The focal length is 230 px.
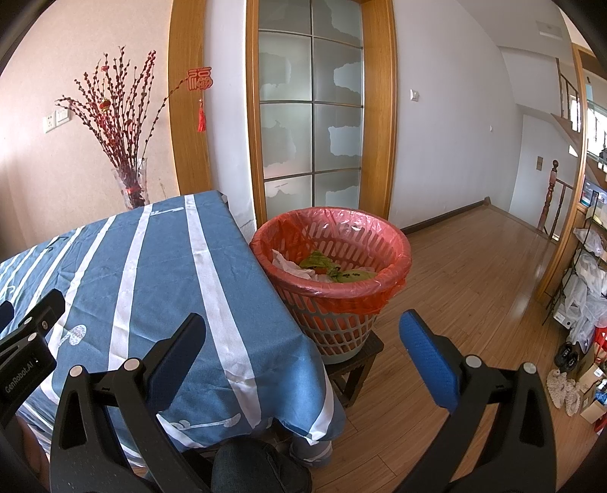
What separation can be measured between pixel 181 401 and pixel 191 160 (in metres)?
0.984

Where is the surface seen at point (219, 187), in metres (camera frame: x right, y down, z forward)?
(-0.401, -0.287, 1.051)

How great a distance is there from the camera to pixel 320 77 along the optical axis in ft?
4.156

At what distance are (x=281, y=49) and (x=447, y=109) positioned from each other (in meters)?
1.546

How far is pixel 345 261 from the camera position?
0.564 meters

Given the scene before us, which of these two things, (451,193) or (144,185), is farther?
(451,193)

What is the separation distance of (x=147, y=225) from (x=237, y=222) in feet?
2.385

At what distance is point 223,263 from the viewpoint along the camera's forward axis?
33.0 centimetres

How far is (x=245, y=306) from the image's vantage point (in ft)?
0.839

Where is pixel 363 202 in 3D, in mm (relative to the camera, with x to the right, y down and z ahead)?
(496, -362, 1852)

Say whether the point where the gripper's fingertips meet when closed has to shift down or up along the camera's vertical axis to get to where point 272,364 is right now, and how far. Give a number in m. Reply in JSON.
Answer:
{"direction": "down", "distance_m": 0.083}

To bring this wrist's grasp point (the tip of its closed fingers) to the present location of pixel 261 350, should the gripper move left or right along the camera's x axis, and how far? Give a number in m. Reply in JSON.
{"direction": "left", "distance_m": 0.041}

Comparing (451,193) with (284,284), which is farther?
(451,193)

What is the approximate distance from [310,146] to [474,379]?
160.9 cm

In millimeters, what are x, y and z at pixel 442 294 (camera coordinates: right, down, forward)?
(911, 313, 1313)

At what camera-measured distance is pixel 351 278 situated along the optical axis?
44.9 centimetres

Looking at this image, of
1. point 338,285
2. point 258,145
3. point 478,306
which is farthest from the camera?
point 478,306

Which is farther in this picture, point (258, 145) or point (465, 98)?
point (465, 98)

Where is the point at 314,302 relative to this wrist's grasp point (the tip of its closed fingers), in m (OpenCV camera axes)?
(0.015, 0.040, 0.190)

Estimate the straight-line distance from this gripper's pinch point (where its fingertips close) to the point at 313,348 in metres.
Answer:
0.131

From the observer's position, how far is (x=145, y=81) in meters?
0.483

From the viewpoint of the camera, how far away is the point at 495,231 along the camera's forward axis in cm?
211.0

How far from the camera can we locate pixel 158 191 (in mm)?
905

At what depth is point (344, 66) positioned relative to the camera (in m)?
1.288

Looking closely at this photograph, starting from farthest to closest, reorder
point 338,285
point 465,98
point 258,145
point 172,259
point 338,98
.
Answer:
point 465,98 > point 338,98 > point 258,145 > point 172,259 > point 338,285

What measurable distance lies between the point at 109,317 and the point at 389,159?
1676 millimetres

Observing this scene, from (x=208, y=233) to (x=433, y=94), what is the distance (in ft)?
6.671
